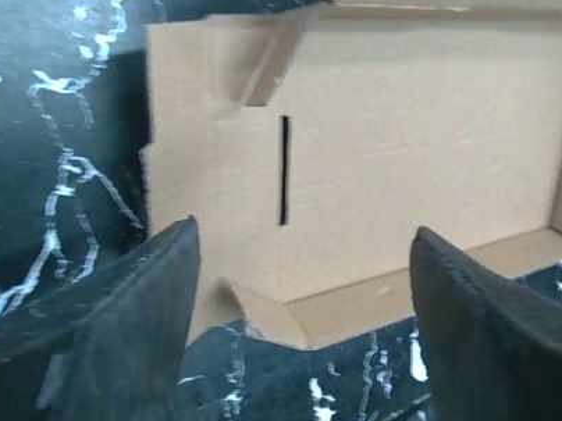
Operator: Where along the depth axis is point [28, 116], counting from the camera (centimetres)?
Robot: ~19.4 centimetres
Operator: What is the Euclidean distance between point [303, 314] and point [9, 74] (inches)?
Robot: ~6.1 inches
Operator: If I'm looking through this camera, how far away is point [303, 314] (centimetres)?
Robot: ~25.2 centimetres
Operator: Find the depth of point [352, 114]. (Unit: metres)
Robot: ~0.241 metres
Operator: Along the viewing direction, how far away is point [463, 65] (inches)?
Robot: ~10.3 inches
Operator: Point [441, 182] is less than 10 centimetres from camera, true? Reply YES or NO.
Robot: NO
